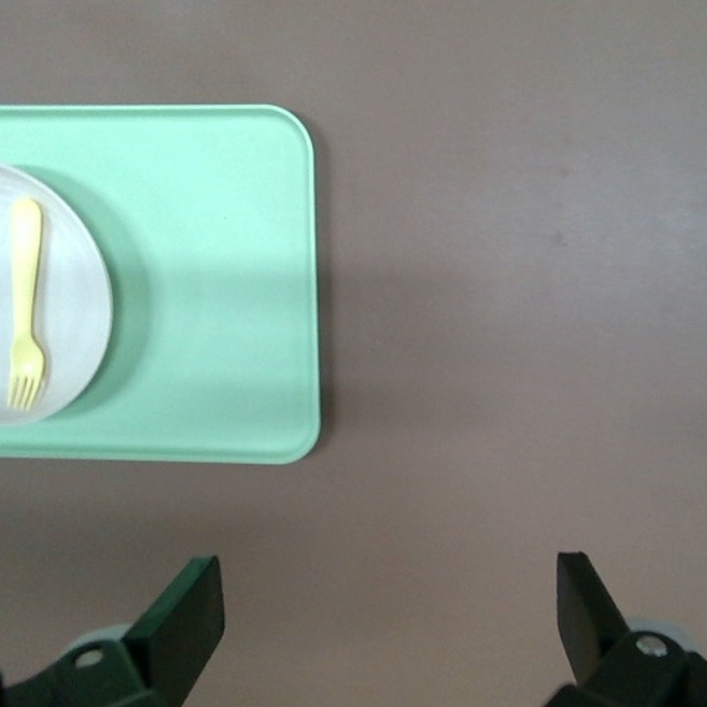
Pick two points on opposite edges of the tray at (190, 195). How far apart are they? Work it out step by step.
Real size ~ 26.8 cm
Opposite edges: (136, 106), (136, 458)
Size in the image = 458 - 106 = 352 px
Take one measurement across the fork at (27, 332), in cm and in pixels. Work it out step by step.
Real size ~ 16.2 cm
Opposite edges: (26, 410), (29, 198)
Size in the image = sqrt((29 - 26)**2 + (410 - 198)**2) = 212 px
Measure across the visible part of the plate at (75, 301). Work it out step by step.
Real size ~ 18.4 cm
Opposite edges: (32, 177), (32, 421)
Size in the image = 421 - 177 = 244 px
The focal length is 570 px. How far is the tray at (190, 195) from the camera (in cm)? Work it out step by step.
Distance from the camera = focal length * real size / size in the image = 570 * 26.8 / 352 = 43.4 cm
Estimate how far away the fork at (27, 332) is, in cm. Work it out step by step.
Distance from the camera = focal length * real size / size in the image = 570 * 16.2 / 212 = 43.6 cm
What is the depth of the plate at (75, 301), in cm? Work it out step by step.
Distance from the camera = focal length * real size / size in the image = 570 * 18.4 / 244 = 43.0 cm
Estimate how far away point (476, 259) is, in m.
0.417
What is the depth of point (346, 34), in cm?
39.5
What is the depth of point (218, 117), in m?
0.406
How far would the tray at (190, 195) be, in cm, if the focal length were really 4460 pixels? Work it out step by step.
Distance from the camera = focal length * real size / size in the image = 4460 * 26.8 / 352 = 339.6 cm
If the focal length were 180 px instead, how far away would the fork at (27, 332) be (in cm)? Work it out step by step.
Distance from the camera = focal length * real size / size in the image = 180 * 16.2 / 212 = 13.8 cm
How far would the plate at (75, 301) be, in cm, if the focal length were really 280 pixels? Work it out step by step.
Distance from the camera = focal length * real size / size in the image = 280 * 18.4 / 244 = 21.1 cm
